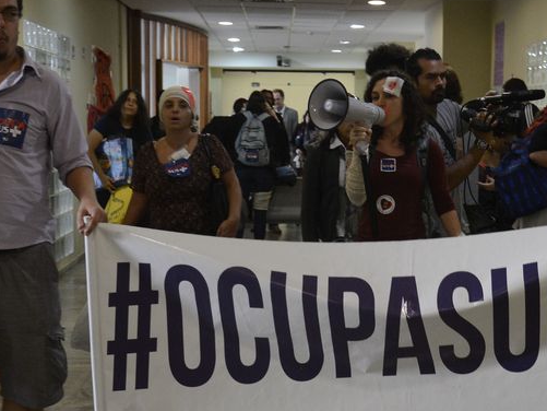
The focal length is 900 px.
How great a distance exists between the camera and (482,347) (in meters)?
2.57

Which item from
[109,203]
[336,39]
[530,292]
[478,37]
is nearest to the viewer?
[530,292]

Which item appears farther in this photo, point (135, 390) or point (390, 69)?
point (390, 69)

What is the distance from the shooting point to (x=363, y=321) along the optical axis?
260 centimetres

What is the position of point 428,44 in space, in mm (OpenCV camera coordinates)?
(2044, -2130, 11815)

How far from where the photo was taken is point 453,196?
389cm

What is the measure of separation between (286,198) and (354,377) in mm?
5376

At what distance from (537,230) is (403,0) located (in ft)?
26.2

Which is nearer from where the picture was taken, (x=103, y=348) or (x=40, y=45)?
(x=103, y=348)

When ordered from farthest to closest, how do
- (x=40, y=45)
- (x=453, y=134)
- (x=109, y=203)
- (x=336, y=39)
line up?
(x=336, y=39)
(x=40, y=45)
(x=109, y=203)
(x=453, y=134)

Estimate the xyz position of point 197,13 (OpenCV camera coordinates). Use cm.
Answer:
(-100, -255, 1226)

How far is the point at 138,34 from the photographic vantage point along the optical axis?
39.1ft

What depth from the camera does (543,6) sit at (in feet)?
25.5

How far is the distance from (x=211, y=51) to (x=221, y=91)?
108 inches

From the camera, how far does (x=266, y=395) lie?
8.60 feet

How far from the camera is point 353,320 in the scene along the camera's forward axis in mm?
2600

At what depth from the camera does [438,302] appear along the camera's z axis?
258 cm

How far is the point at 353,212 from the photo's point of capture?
3.38 m

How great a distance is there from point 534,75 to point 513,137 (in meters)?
4.33

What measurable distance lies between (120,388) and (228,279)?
43cm

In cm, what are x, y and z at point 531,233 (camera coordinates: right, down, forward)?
(75, 8, 256)

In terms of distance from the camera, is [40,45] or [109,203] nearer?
[109,203]

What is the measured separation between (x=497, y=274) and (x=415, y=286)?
0.24 meters
